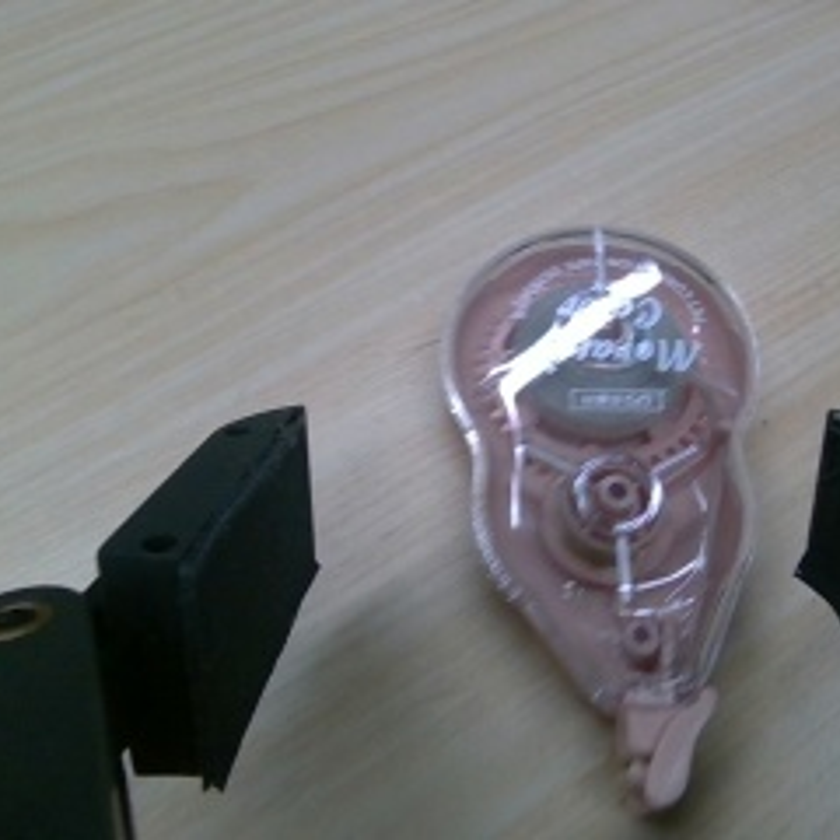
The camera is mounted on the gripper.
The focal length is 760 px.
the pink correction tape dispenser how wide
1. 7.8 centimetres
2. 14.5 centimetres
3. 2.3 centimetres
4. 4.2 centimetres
4
